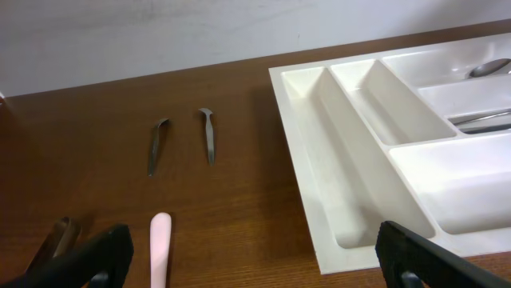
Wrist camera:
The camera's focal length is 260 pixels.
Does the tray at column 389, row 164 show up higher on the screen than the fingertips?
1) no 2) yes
2
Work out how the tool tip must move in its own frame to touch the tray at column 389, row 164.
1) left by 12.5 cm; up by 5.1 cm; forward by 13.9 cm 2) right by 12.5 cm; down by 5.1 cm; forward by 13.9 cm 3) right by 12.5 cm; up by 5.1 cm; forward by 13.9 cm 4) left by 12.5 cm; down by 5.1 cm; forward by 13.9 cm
2
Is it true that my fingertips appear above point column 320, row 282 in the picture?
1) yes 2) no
1
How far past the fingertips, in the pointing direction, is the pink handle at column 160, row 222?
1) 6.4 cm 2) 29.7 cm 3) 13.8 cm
3
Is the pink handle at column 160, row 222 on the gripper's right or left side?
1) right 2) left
2
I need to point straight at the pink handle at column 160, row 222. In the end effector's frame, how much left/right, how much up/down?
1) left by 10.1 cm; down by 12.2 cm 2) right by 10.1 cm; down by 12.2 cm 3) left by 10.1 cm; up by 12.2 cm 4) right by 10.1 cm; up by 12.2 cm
1
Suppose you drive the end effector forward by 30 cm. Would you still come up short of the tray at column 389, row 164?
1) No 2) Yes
1
